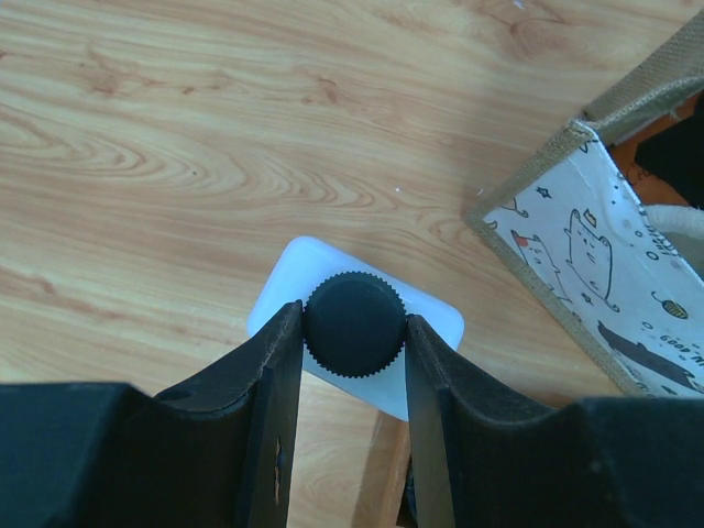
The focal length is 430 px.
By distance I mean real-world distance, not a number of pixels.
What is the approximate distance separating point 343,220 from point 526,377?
0.592 ft

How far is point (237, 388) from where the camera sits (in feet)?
0.259

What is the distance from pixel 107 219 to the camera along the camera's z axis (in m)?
0.333

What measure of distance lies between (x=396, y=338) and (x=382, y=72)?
267 mm

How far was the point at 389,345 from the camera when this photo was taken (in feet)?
0.478

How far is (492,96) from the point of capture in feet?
1.113

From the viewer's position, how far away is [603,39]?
0.342 m

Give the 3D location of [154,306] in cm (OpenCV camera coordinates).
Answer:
(-15.6, 2.9, 32.6)

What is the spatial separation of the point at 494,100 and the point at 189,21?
25.6cm

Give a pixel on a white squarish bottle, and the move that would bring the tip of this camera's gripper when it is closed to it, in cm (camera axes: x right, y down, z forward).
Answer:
(441, 317), offset (3.2, 0.0, 1.4)

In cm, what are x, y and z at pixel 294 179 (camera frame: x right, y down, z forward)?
(-5.0, -6.9, 33.5)

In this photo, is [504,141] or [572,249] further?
[504,141]

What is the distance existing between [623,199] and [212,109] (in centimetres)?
29.6

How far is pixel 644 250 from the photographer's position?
0.181 metres

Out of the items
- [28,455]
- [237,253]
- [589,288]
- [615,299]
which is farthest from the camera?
[237,253]

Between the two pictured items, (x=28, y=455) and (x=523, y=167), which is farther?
(x=523, y=167)

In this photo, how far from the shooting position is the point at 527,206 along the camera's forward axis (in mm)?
249

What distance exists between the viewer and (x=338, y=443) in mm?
315
